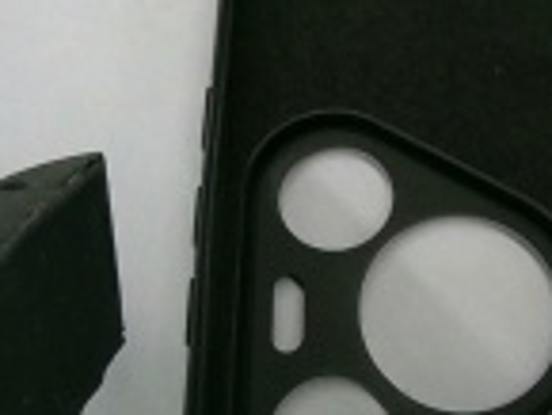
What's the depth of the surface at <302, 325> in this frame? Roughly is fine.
It's roughly 5 inches from the lens.
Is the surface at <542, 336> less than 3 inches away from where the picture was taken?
nope
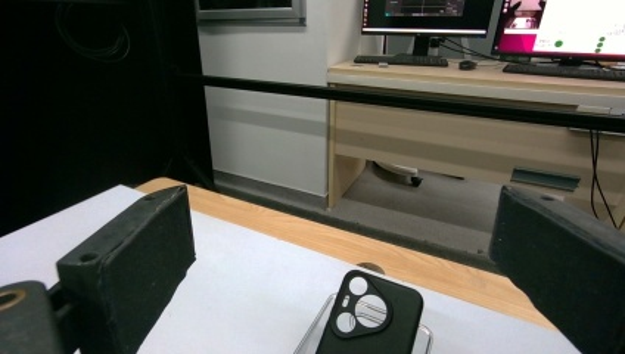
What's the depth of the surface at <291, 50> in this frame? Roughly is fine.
It's roughly 58 inches from the lens.
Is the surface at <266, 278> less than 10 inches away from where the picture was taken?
nope
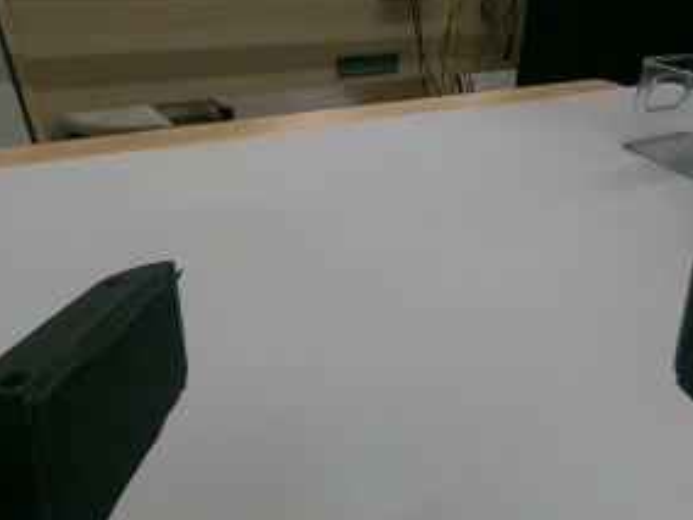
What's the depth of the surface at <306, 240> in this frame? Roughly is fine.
It's roughly 12 inches from the lens.
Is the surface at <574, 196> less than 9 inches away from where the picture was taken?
nope
